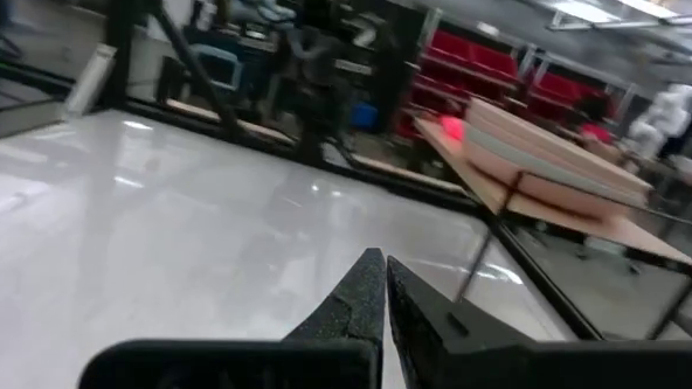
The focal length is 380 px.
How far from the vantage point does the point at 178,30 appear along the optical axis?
2.051 ft

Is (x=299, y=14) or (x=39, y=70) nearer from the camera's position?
(x=299, y=14)

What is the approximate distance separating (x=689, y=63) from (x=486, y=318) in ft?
17.631

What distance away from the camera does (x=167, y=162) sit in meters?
0.525

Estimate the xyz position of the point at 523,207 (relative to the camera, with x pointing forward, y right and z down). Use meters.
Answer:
(0.315, 0.147, 0.011)

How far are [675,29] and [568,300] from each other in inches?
194.58

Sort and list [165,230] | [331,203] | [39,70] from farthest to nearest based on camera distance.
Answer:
[39,70]
[331,203]
[165,230]

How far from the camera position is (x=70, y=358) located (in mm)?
227

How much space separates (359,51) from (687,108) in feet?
11.270

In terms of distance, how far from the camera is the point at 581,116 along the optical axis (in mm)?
4118

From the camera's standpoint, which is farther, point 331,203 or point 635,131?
point 635,131

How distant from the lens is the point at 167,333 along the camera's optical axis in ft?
0.878

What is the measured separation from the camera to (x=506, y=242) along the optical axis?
2.128 ft

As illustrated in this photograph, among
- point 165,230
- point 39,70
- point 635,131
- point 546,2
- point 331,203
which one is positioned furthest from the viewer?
point 546,2

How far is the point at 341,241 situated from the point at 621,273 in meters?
3.631

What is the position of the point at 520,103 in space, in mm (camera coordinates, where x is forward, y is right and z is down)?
(4240, 1951, -1018)

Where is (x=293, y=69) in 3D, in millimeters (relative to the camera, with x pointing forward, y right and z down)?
(458, -63, -151)

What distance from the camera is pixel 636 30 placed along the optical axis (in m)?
4.008

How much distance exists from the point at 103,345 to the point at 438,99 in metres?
4.115

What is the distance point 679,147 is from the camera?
304.5 centimetres

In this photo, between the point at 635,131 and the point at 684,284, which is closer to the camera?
the point at 684,284

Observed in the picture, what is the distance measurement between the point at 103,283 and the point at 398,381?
0.797 ft

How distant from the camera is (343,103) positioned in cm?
67.2
